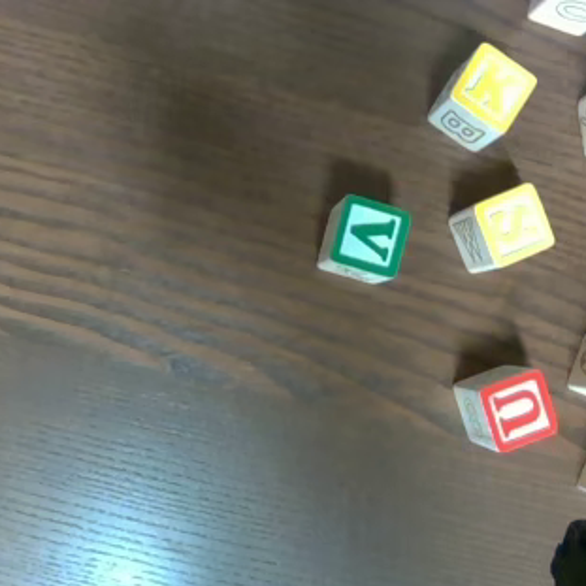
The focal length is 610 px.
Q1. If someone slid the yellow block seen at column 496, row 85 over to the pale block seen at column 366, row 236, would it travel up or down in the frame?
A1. down

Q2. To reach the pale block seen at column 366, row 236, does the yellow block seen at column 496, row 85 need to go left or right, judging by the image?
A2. left

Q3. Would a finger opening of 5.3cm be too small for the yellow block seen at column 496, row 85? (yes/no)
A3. no

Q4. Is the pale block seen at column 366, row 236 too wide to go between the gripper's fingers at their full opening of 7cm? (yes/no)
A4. no

